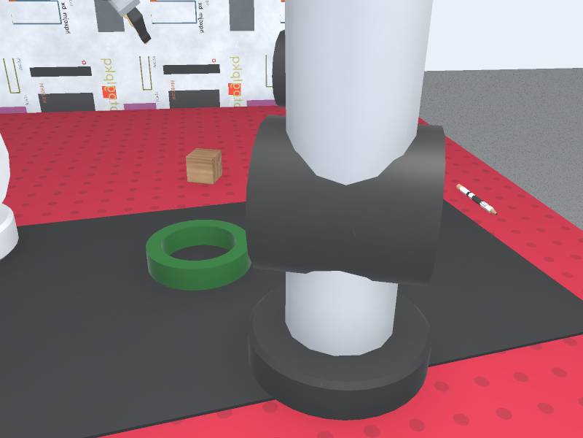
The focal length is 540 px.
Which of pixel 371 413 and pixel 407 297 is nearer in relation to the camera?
pixel 371 413

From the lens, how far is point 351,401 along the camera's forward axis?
36.6 centimetres

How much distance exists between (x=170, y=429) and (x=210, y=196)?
0.402 meters

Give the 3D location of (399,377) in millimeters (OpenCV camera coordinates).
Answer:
(74, 109, 372)

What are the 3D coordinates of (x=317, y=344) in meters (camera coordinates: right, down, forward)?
(0.019, 0.090, 0.389)

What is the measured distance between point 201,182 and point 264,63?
1.537ft

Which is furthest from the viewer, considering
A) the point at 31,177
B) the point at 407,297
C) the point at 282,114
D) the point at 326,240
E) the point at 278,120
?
the point at 282,114

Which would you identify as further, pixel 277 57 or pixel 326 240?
pixel 277 57

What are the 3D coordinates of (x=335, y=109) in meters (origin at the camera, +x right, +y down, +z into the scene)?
(0.025, -0.061, 0.305)

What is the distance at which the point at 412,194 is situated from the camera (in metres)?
0.320

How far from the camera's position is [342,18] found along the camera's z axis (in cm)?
27.9

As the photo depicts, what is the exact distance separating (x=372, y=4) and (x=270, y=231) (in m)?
0.144

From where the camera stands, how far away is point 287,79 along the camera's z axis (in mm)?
327

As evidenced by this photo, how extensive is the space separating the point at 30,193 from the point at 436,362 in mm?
579

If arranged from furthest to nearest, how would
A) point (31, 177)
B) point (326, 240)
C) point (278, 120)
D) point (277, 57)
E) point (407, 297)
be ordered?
point (31, 177), point (277, 57), point (407, 297), point (278, 120), point (326, 240)

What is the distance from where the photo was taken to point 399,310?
0.438 meters

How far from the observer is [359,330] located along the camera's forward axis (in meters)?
0.378

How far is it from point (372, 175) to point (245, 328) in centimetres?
21.0

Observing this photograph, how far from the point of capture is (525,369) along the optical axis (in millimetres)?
432

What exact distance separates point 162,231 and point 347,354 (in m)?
0.277

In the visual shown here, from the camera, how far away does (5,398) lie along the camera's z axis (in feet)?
1.287

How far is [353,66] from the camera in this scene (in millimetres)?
289
